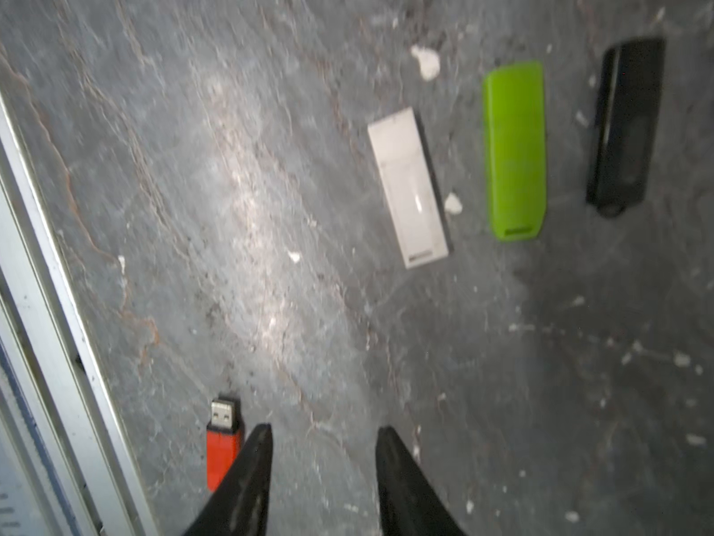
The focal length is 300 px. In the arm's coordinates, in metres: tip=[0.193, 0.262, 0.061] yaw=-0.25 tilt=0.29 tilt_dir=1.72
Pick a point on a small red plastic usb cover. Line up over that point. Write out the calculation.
Small red plastic usb cover: pixel (223, 429)
Going straight down, the gripper lands at: (345, 355)
Offset right in the picture: about -0.065 m
Offset up in the picture: about -0.042 m
Picture right, in the arm's axes = (cos(yaw), sin(yaw)) = (cos(-0.25), sin(-0.25)) = (0.969, -0.247)
Picture up, in the arm's axes = (-sin(yaw), cos(yaw)) = (0.247, 0.969)
Move = offset right * picture right + offset up * picture up = -0.065 * (0.969, -0.247) + (-0.042) * (0.247, 0.969) = (-0.073, -0.025) m
New position = tip + move = (0.193, 0.262) + (-0.073, -0.025) = (0.120, 0.237) m
Length of the move = sqrt((-0.073)^2 + (-0.025)^2) = 0.077 m
Lined up to begin with (within 0.02 m)? 0.077 >= 0.02, so no
